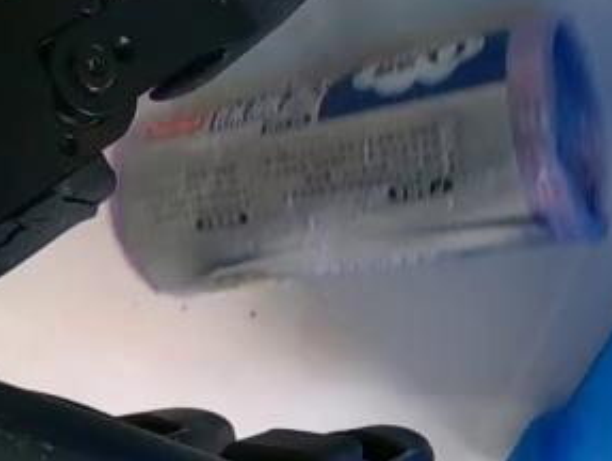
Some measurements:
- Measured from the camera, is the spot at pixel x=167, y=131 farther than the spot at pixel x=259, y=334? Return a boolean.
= false
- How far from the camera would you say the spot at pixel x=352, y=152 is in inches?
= 7.1
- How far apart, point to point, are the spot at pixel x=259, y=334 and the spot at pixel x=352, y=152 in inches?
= 4.7
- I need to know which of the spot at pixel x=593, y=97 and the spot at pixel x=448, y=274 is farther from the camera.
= spot at pixel x=448, y=274
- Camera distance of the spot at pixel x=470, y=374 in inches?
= 10.8
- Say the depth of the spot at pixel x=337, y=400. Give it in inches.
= 11.7
